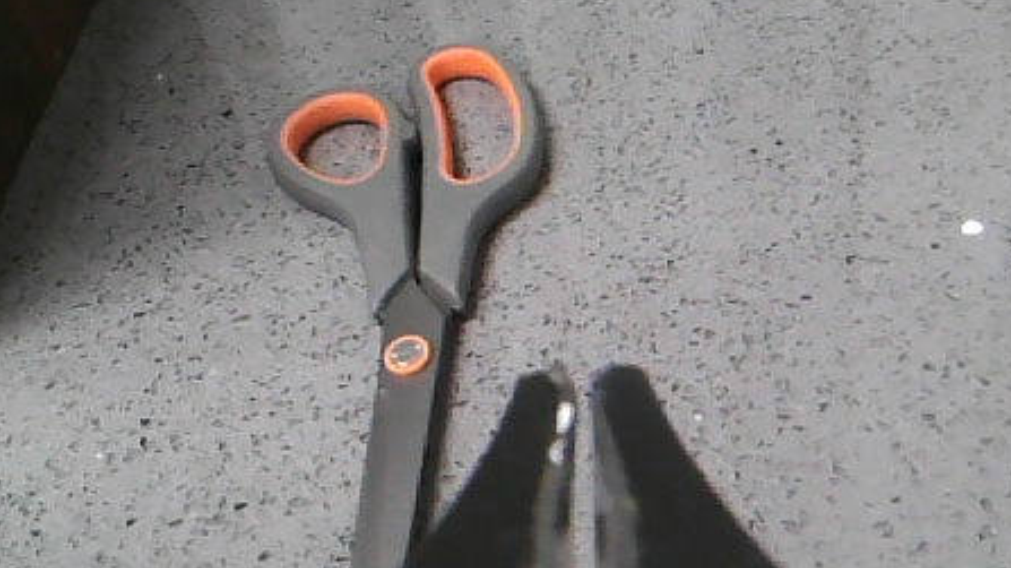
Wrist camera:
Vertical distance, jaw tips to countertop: 10.3 cm
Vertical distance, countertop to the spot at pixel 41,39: 1.9 cm
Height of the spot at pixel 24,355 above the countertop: 0.0 cm
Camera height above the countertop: 20.3 cm
